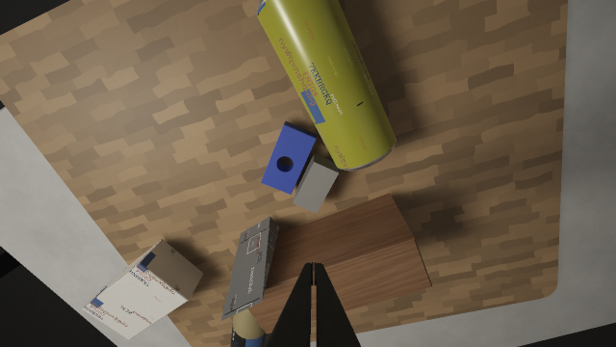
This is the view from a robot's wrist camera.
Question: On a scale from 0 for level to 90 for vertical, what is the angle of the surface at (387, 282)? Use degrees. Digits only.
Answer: 0

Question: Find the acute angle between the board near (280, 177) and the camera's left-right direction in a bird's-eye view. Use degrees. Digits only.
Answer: 67

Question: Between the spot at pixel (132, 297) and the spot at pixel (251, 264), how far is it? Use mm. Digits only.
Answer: 152

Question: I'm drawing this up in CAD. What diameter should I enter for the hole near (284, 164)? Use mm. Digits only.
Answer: 16

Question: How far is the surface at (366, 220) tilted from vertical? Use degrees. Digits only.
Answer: 0

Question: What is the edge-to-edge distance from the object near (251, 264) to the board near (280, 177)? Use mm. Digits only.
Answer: 41

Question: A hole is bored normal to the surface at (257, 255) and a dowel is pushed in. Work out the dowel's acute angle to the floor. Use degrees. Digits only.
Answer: 11

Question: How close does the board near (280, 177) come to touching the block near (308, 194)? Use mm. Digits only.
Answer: 4

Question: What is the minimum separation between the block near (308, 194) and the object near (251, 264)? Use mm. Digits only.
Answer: 41

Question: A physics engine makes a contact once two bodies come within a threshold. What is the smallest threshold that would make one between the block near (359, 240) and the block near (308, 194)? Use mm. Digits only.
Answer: 20

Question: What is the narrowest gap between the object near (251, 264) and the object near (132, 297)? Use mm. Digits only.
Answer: 76

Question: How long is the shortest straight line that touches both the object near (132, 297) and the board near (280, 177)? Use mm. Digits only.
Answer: 144

